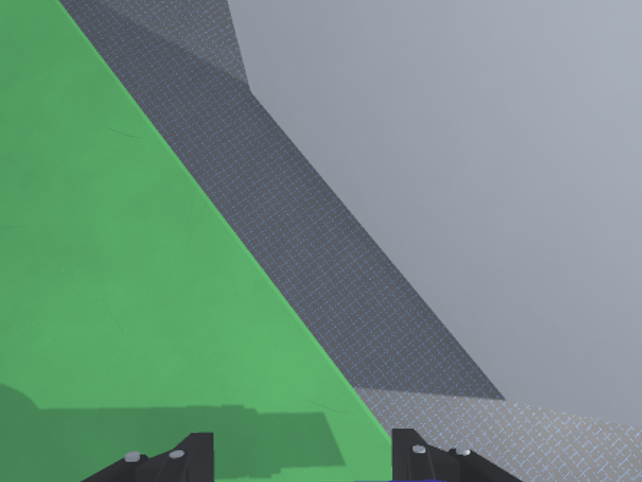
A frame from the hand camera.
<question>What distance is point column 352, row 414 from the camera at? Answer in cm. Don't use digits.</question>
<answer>seventeen centimetres</answer>
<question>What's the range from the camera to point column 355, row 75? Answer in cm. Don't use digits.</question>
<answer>seventy-one centimetres</answer>
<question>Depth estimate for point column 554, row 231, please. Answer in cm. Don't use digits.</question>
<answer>fifty-one centimetres</answer>
